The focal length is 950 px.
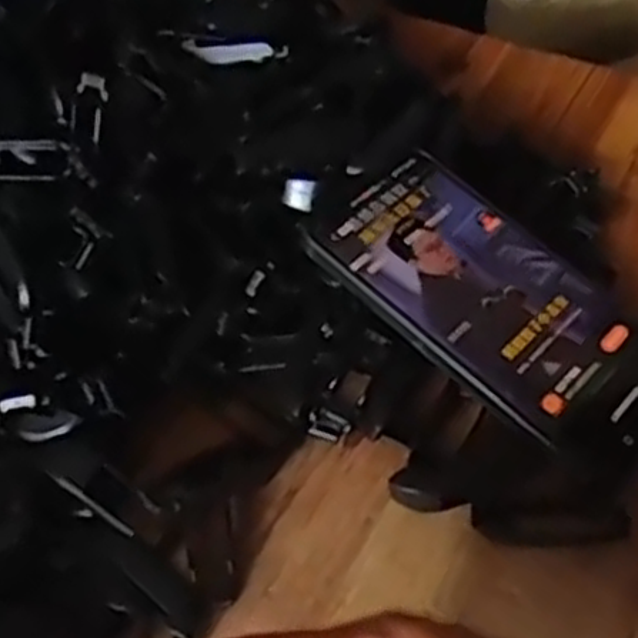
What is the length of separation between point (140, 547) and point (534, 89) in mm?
335

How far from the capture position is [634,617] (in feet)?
1.076

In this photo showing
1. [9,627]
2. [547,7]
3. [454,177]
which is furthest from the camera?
[547,7]

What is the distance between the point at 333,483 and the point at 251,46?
22.2cm

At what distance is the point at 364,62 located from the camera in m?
0.484

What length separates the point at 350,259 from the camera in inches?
15.19

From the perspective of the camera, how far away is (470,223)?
16.00 inches

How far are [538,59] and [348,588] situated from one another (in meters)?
0.344

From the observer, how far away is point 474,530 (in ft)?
1.134

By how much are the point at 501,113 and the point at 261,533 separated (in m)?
0.269

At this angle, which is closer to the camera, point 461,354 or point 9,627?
point 9,627

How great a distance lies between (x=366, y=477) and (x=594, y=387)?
0.319 feet

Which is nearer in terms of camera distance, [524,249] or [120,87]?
[524,249]

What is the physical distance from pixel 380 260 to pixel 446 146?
0.094m

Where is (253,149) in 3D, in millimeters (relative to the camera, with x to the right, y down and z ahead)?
(-30, -78, 434)

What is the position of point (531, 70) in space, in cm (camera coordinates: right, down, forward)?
(12.3, -14.3, 53.8)

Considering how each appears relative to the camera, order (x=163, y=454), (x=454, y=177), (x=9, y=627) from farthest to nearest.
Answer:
(x=454, y=177)
(x=163, y=454)
(x=9, y=627)

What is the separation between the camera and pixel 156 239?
0.397 m

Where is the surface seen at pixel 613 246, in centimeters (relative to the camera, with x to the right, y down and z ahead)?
(13.6, -3.4, 43.0)

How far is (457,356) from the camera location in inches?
14.51

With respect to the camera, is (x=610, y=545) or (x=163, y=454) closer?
(x=610, y=545)

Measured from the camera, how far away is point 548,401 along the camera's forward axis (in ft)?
1.189

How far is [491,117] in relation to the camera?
1.646 feet
